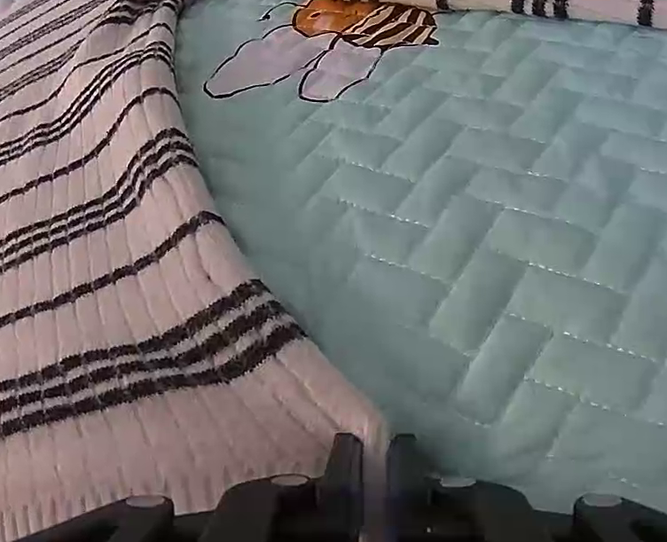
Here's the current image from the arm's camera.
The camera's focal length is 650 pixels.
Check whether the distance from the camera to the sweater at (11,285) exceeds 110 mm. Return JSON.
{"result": true}
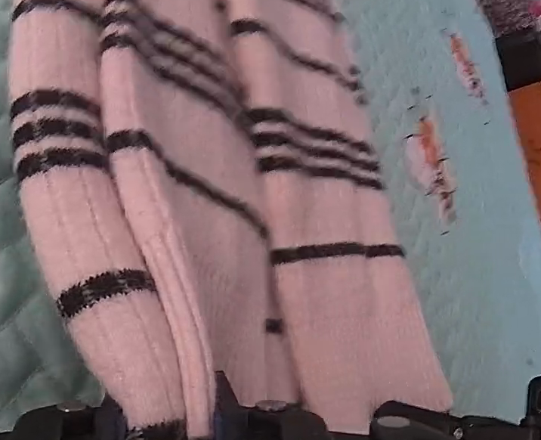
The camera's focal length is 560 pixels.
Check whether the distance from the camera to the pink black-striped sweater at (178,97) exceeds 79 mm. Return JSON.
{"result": true}
